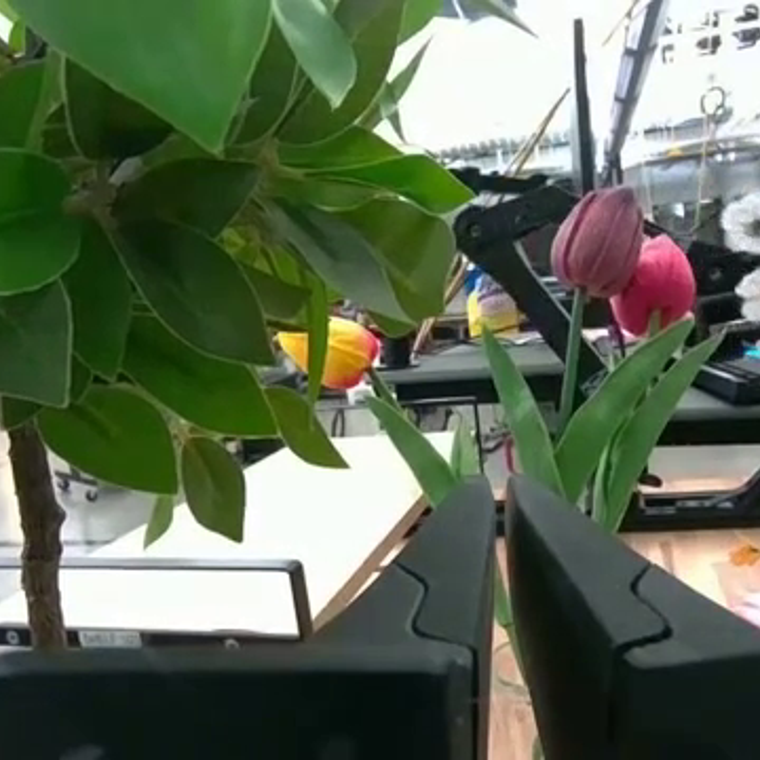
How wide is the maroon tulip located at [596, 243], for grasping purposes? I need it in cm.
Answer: 3
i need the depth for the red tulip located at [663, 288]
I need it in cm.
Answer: 30
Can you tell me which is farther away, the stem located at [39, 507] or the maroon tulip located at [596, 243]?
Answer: maroon tulip
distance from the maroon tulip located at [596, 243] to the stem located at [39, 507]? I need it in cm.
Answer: 22
